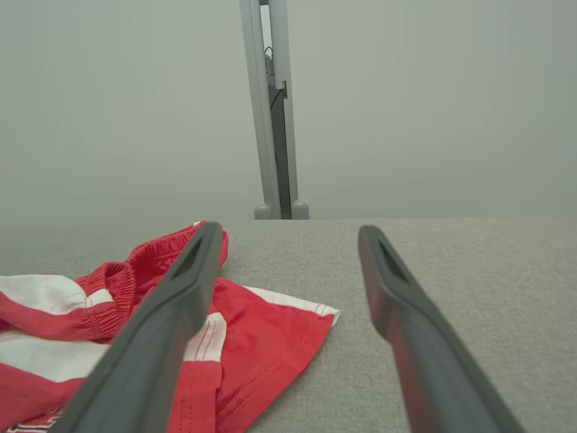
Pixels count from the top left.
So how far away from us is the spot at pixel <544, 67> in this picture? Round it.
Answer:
61 cm.
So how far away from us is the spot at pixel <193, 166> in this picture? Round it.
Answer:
76 cm.
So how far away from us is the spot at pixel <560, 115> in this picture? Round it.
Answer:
64 cm.
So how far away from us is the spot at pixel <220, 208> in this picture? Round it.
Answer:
79 cm.
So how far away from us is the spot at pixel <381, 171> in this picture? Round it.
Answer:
73 cm.
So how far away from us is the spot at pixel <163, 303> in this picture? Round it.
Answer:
8 cm.
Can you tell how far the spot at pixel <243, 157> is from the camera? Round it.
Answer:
74 cm.
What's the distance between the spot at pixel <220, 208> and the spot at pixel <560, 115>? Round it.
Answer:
71 cm.
